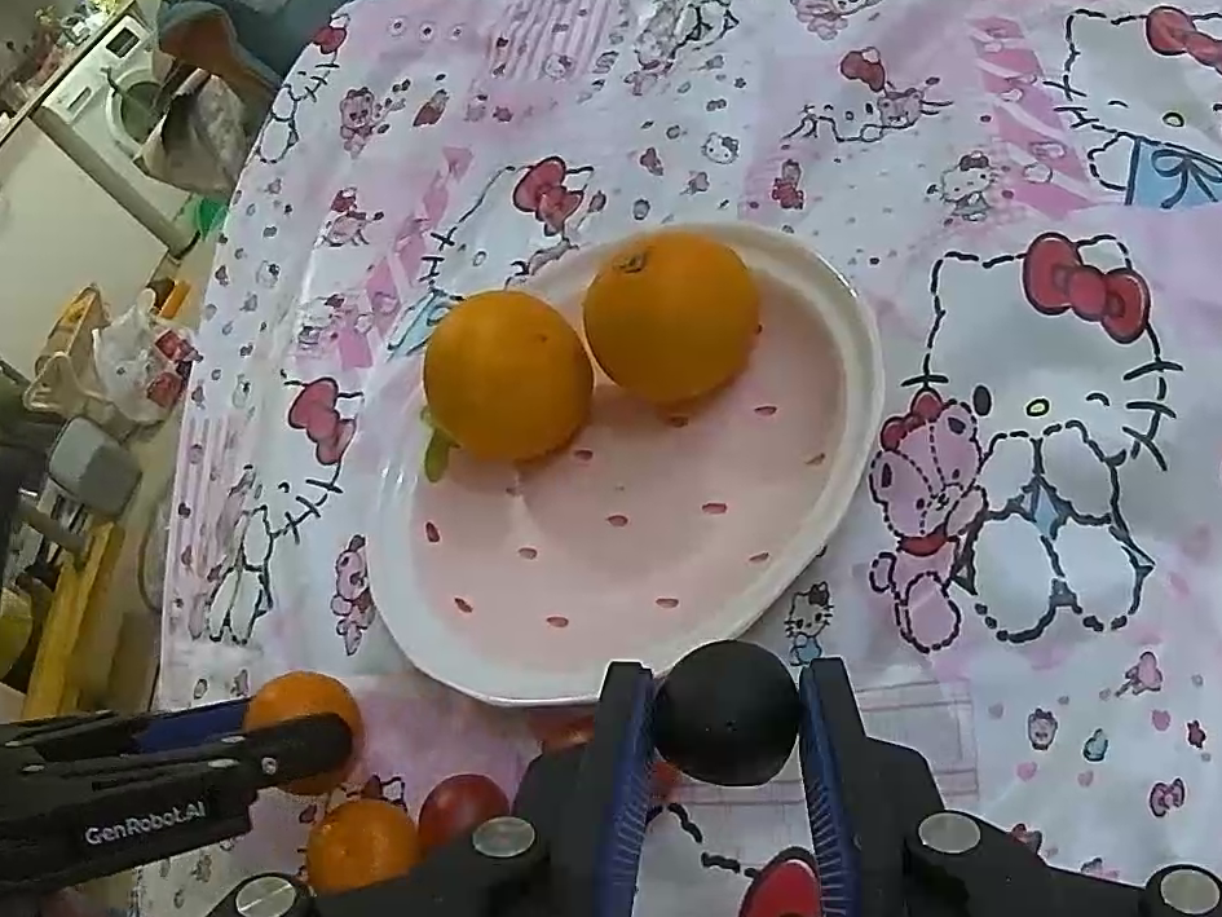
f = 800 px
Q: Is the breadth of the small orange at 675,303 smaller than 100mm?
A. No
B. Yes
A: B
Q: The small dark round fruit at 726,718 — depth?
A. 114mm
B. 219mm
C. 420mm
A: A
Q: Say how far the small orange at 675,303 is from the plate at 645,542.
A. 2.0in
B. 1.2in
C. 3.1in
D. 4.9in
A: C
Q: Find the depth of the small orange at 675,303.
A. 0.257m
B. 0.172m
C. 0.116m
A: A
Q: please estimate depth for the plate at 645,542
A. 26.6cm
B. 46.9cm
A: A
